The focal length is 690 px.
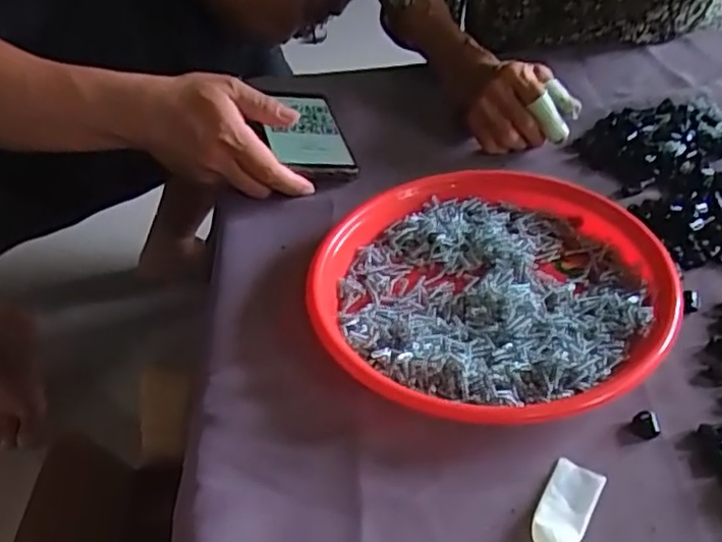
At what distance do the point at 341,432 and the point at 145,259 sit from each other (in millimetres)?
960

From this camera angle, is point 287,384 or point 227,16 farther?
point 227,16

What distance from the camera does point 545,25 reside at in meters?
0.74

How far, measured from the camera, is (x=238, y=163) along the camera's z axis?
1.833 ft

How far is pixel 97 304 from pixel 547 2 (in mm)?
969

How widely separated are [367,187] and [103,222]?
0.84 m

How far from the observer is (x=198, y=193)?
3.794ft

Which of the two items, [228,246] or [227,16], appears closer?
[228,246]

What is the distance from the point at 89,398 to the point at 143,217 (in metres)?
0.33

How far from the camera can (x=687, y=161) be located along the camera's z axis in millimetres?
552

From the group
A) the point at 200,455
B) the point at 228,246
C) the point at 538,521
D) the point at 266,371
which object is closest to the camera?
the point at 538,521

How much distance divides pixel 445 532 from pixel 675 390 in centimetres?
16.4

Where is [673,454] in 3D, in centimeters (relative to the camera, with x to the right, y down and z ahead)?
(17.3, 10.2, 37.2)

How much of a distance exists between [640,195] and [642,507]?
10.63 inches

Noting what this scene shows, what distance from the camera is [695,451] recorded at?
0.37m

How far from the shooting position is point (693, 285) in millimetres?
460

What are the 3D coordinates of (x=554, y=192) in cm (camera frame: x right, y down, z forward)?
(15.0, -6.1, 52.7)

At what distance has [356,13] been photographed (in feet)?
2.74

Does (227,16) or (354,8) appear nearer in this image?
(354,8)

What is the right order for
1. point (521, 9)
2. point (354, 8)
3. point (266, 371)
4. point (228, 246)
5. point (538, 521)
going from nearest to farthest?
point (538, 521) → point (266, 371) → point (228, 246) → point (521, 9) → point (354, 8)

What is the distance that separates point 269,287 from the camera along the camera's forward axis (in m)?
0.51

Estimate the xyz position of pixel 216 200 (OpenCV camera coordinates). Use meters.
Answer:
(-0.240, -0.118, 1.150)

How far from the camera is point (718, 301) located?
44.9 cm
